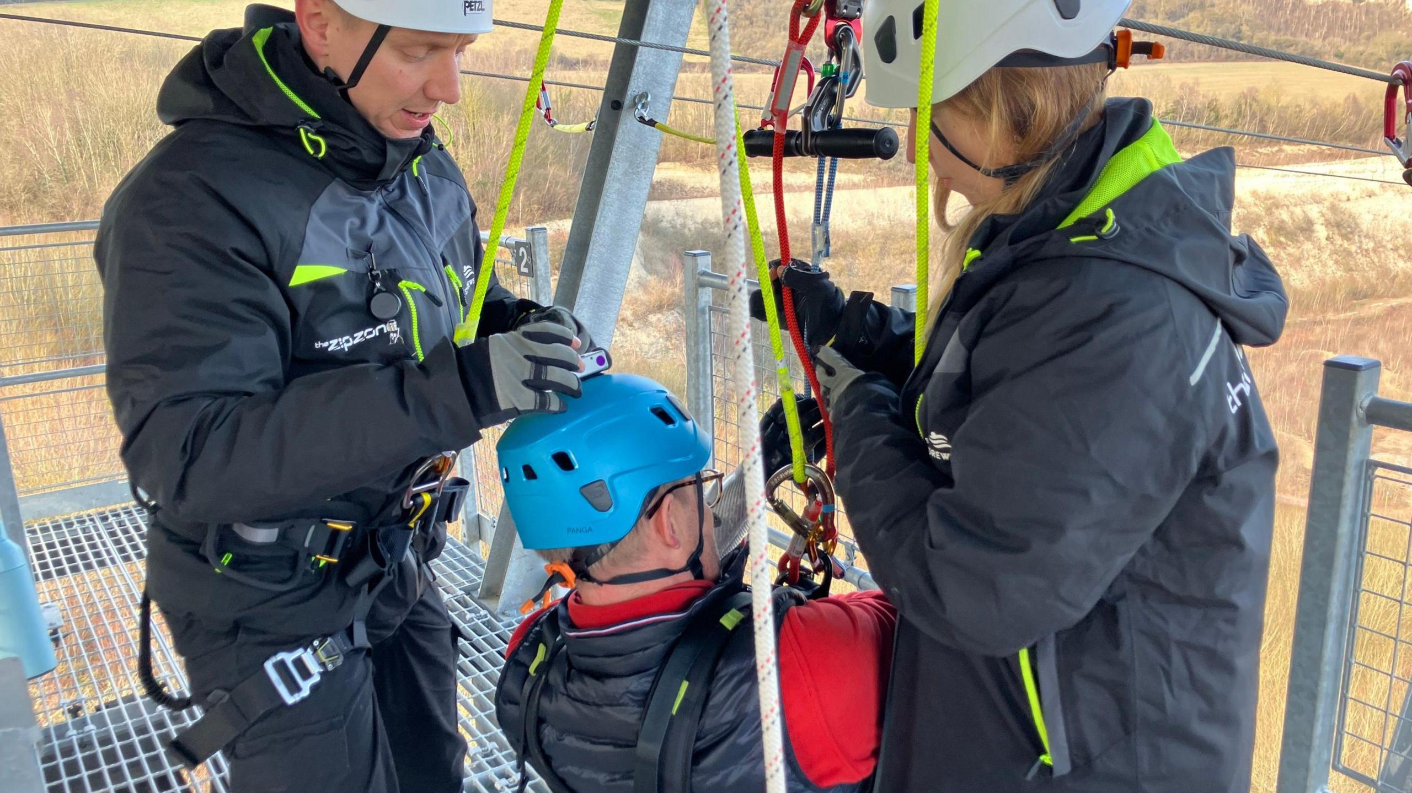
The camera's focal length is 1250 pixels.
How about the grey palm glove at <520, 371>, does it exceed 0.05 m across?
Answer: yes
wondering how long the black handle grip at <828, 143> is
Use a full sentence.
Answer: At full length, the black handle grip at <828, 143> measures close to 0.19 m.
Calculate the distance from the blue rope at <829, 203> to the climbing harness at <324, 652>. Use a full sentence.
Answer: Measured in 3D, the distance from the blue rope at <829, 203> to the climbing harness at <324, 652> is 0.97 m.
Can you estimate how wide the climbing harness at <324, 652> actually is? Use a full sentence.
Answer: In reality, the climbing harness at <324, 652> is 0.37 m wide.
What's the depth to the blue rope at <829, 203>? Use a full sentence.
Answer: The estimated depth of the blue rope at <829, 203> from the camera is 1.74 m.
Is the blue climbing helmet at <598, 462>'s width under 0.1 m?
Answer: no
